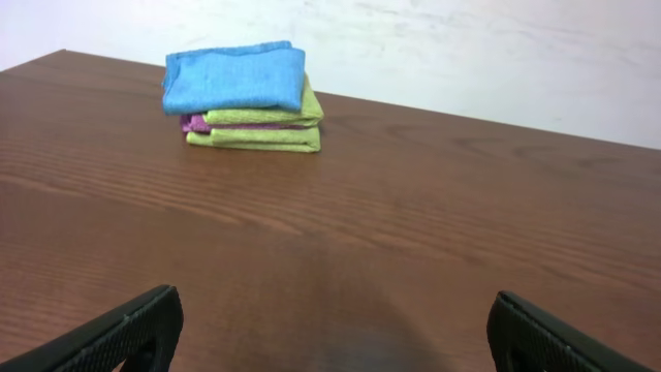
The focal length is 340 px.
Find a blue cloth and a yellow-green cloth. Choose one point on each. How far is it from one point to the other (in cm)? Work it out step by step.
Blue cloth: at (244, 76), depth ≈ 40.8 cm
Yellow-green cloth: at (283, 140), depth ≈ 42.9 cm
Difference in the image plane ≈ 8.7 cm
Depth difference = 42.9 − 40.8 = 2.1 cm
Total distance = √(difference in the image plane² + depth difference²) = √(8.7² + 2.1²) = 8.9 cm
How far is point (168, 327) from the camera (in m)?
0.09
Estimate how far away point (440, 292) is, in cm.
29.5
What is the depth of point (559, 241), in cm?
37.0
